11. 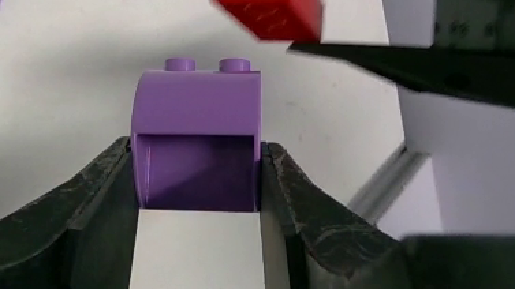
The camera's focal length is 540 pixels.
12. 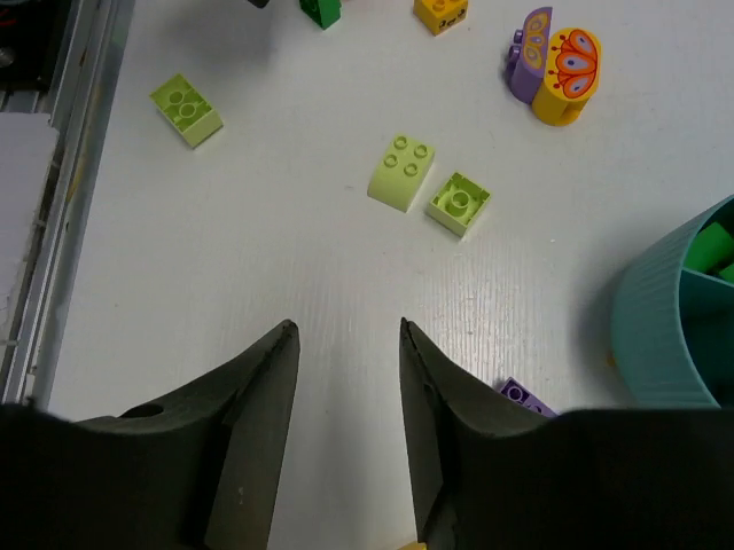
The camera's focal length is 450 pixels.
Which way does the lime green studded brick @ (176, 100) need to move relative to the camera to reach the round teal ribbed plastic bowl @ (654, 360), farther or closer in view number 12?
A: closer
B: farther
A
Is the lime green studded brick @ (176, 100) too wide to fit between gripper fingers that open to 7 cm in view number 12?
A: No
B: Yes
A
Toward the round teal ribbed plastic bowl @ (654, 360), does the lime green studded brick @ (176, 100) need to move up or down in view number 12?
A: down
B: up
A
